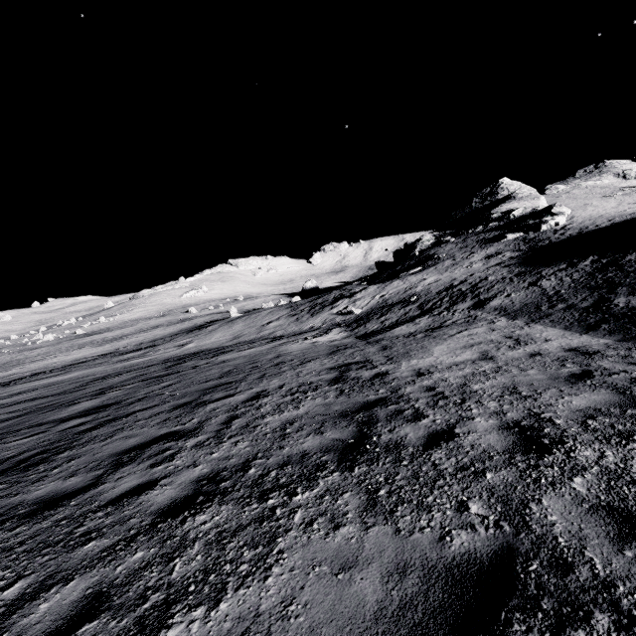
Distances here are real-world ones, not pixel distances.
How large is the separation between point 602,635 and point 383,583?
1.19 m

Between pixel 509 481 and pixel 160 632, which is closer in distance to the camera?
pixel 160 632

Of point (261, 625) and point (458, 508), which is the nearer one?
point (261, 625)

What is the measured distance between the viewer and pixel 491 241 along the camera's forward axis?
38.9 meters

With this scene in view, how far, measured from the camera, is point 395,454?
13.1 ft

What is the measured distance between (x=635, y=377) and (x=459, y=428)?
12.6ft

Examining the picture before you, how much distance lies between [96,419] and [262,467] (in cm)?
698

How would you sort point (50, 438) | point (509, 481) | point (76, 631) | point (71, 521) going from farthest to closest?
point (50, 438) → point (71, 521) → point (509, 481) → point (76, 631)

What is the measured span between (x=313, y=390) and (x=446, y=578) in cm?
576

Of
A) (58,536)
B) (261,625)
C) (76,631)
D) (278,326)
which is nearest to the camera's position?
(261,625)

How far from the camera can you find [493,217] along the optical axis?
49.8m

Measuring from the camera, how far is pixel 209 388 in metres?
10.1

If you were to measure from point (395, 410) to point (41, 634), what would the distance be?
4721mm

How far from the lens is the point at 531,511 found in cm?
264

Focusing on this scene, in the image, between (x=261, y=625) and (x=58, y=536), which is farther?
(x=58, y=536)

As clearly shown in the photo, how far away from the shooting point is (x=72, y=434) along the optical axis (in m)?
7.65

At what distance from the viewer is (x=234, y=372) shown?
12.3m

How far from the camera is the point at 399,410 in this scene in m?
5.52

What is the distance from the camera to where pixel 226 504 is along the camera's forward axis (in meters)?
3.54

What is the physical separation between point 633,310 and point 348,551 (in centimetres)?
1290

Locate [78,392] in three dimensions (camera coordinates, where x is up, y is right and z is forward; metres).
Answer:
(-3.45, -11.19, 14.83)

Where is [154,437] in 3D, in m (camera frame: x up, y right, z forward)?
(-2.37, -3.23, 6.29)

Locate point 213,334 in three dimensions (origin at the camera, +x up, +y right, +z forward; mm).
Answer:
(-1666, -10653, 32312)
